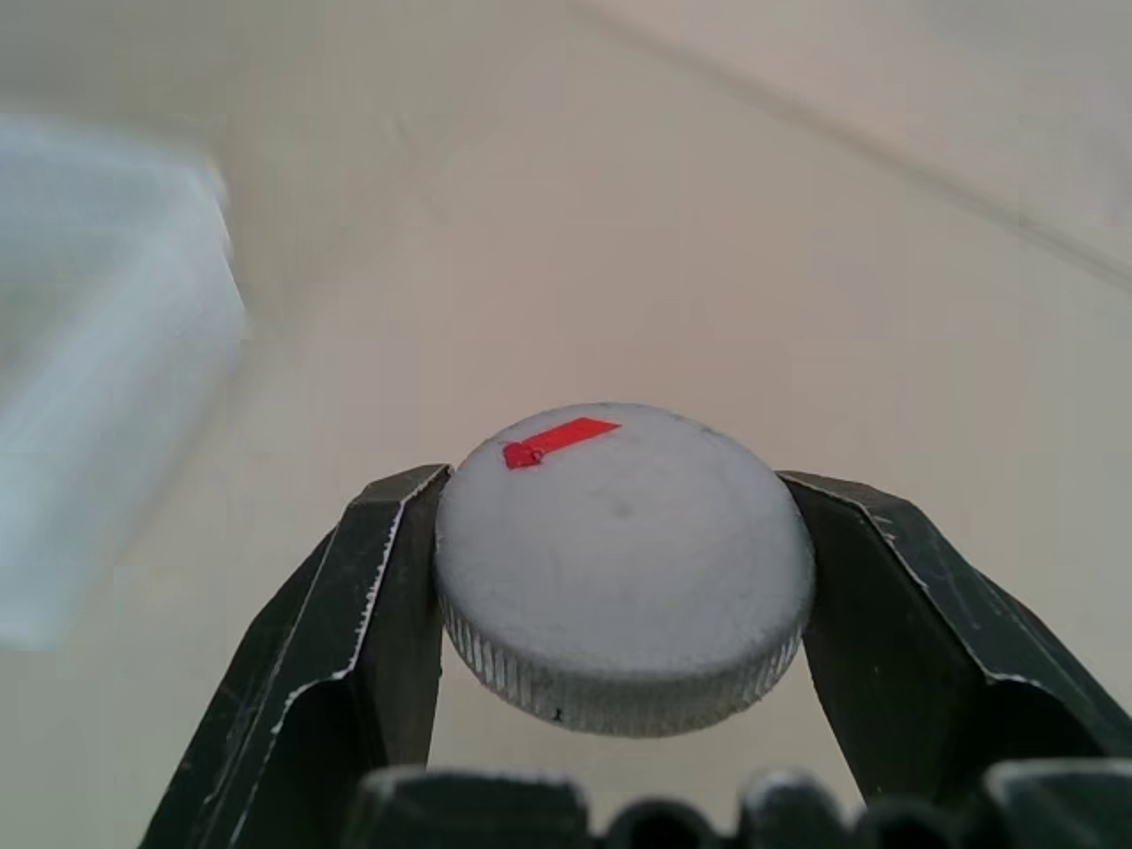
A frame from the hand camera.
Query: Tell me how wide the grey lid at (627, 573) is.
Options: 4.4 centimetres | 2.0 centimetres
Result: 4.4 centimetres
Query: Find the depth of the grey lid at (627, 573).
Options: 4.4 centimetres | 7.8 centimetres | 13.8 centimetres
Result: 7.8 centimetres
